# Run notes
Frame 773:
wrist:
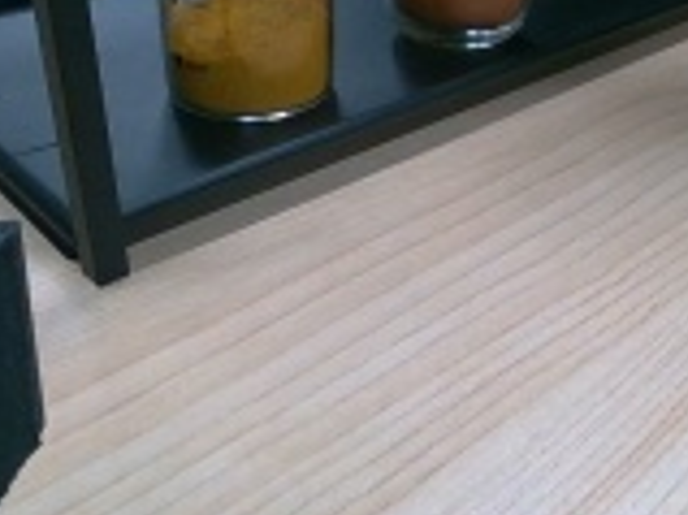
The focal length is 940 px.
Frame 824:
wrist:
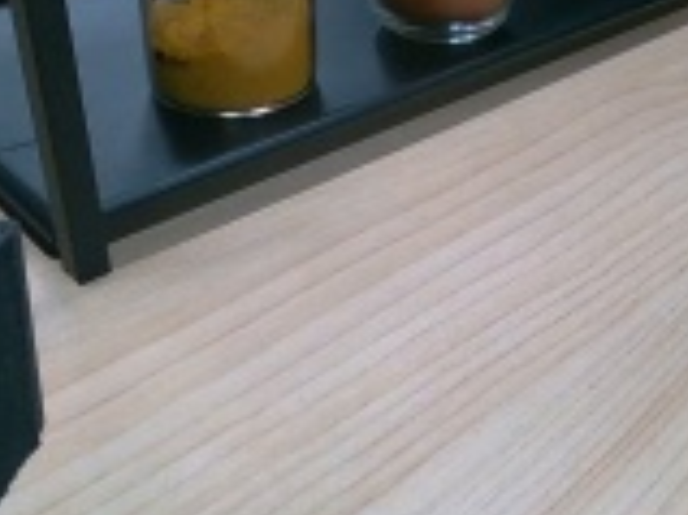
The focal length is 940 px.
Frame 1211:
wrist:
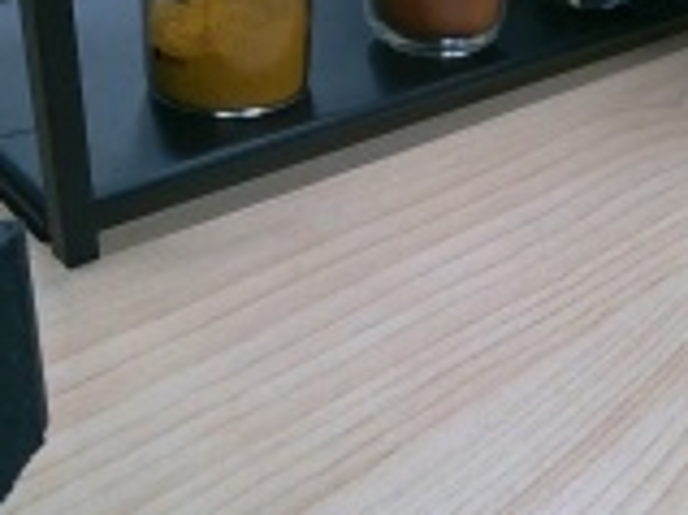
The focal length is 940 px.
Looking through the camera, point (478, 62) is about 413 mm away.
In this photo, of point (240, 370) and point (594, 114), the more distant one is point (594, 114).
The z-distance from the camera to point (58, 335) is 256 mm.
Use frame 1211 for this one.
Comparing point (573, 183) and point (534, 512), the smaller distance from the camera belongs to point (534, 512).
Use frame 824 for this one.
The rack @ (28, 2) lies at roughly 225 mm from the camera.
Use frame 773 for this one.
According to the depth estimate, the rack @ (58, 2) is 227 mm from the camera.
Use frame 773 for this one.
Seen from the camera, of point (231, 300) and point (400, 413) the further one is point (231, 300).
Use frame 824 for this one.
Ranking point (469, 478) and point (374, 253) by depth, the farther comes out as point (374, 253).
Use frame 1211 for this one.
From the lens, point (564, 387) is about 251 mm away.
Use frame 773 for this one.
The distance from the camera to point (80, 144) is 251 mm.
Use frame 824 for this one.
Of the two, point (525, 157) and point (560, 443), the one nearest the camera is point (560, 443).
